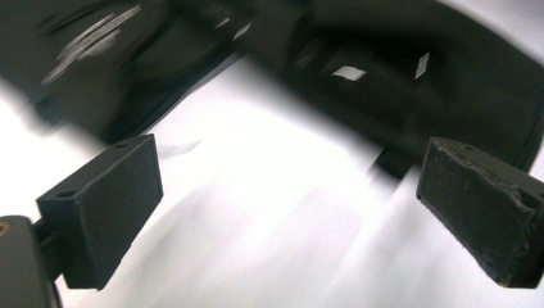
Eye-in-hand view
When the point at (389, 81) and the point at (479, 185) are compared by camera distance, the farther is the point at (389, 81).
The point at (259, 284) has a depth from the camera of 10.5 centimeters.
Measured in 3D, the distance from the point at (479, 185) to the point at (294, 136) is 8.1 centimeters.
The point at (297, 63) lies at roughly 13.6 centimeters from the camera.
